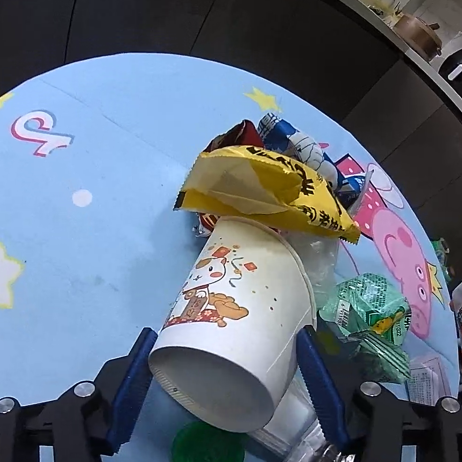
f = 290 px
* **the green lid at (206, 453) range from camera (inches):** 4.7
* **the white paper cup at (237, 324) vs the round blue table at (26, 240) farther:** round blue table
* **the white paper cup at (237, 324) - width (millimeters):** 52
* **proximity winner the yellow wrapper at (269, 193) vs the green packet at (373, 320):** yellow wrapper
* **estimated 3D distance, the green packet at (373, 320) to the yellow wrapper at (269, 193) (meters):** 0.089
